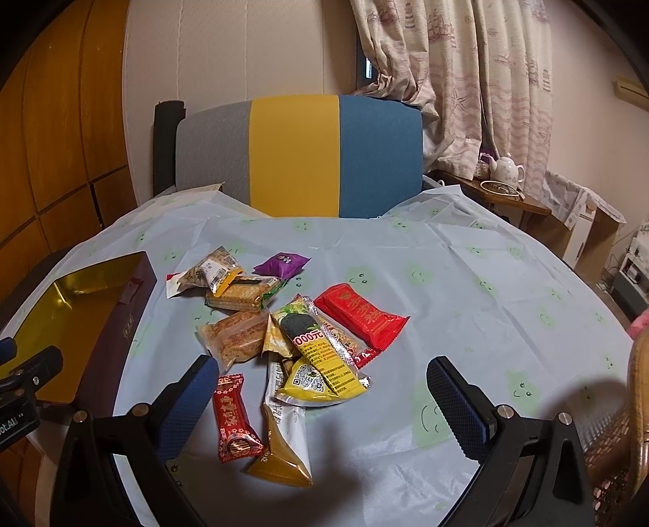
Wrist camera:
Input: Point to the round desk, then give the depth in m. If something is missing from the image, reply None.
Output: (507, 284), 0.355 meters
Input: Looking from the camera, how much further away is the surface at (387, 223) than the surface at (308, 378)?
Output: approximately 0.344 meters
Input: distance camera the small purple packet
If something is missing from the image, reply None.
Output: approximately 0.339 meters
Input: Estimate how far from the lens the white teapot is. If something is missing from the image, reply None.
Output: approximately 0.847 meters
Input: Estimate how far the surface at (239, 351) lies from the yellow packet @ (321, 365) in the physical scene. If something is missing from the image, reply None.
Output: approximately 0.084 meters
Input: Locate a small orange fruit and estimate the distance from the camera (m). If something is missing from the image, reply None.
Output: None
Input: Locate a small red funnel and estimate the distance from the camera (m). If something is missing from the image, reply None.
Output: None
